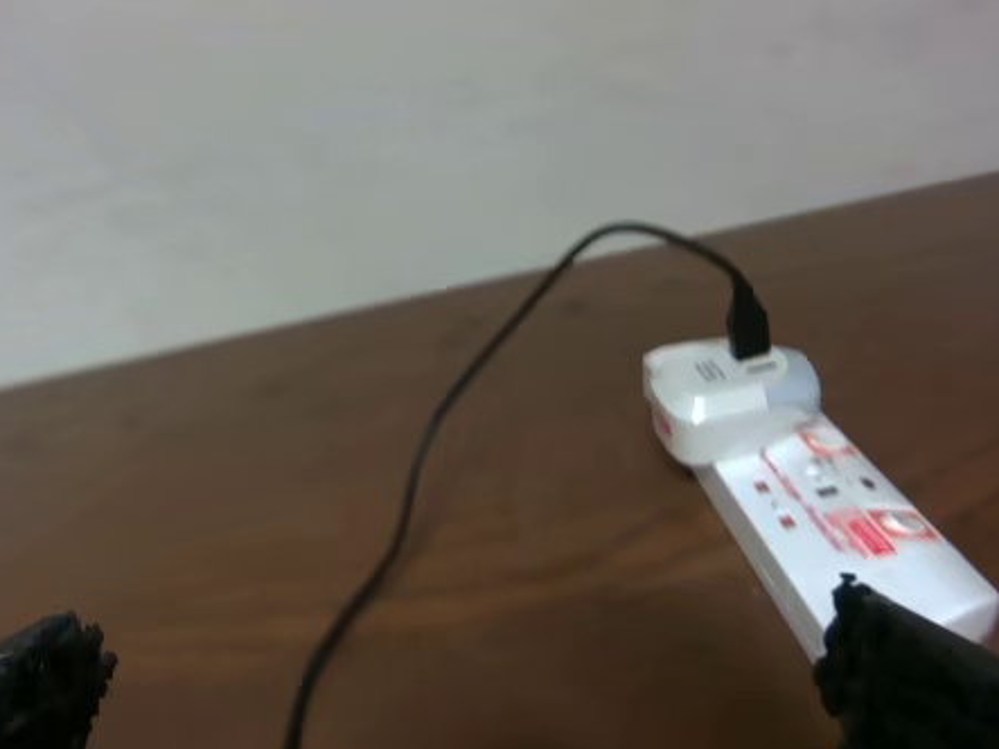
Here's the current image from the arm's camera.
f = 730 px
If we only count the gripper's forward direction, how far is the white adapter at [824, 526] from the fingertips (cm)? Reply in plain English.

16.9 centimeters along the approach axis.

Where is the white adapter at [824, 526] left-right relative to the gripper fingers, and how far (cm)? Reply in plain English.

14.9 centimeters right to line up with the white adapter at [824, 526].

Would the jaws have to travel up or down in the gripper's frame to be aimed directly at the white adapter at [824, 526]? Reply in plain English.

In the end effector's frame, pointing straight at the white adapter at [824, 526] requires the gripper to move down.

